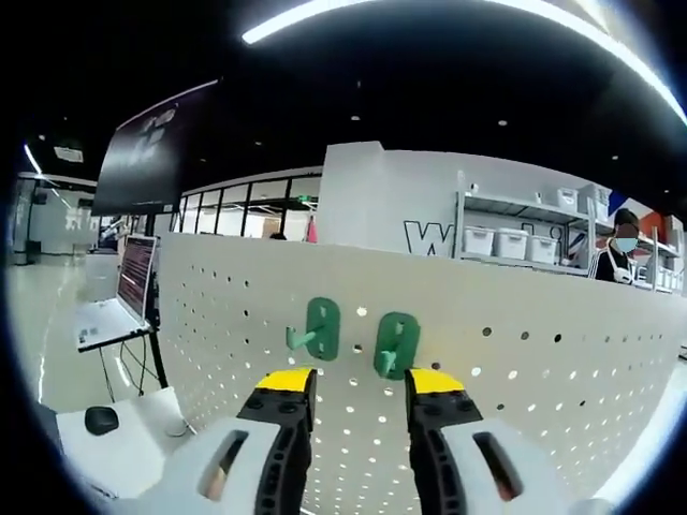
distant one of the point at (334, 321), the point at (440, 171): the point at (440, 171)
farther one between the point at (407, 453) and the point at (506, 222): the point at (506, 222)
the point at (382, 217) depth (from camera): 265 cm
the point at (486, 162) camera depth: 221 cm
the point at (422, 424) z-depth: 6 cm
